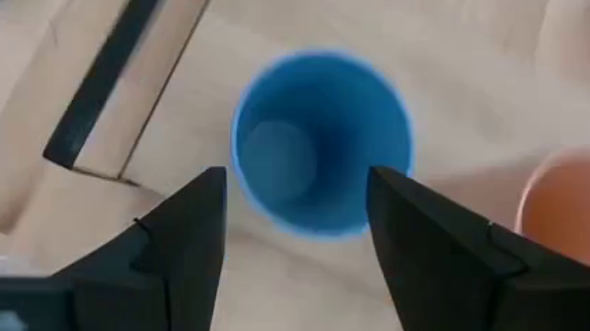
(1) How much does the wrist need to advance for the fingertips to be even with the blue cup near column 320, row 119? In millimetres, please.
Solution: 157 millimetres.
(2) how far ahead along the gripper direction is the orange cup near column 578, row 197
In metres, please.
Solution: 0.089 metres.
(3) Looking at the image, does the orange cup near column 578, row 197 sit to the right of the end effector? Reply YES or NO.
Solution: YES.
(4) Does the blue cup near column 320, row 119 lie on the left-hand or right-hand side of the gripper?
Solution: Right.
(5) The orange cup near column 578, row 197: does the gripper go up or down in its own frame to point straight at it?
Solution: Down.
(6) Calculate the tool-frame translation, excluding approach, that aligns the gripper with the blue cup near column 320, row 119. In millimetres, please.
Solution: Right by 31 millimetres and down by 47 millimetres.
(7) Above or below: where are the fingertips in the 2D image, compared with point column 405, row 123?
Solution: Below.
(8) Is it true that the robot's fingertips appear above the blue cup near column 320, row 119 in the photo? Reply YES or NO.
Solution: NO.
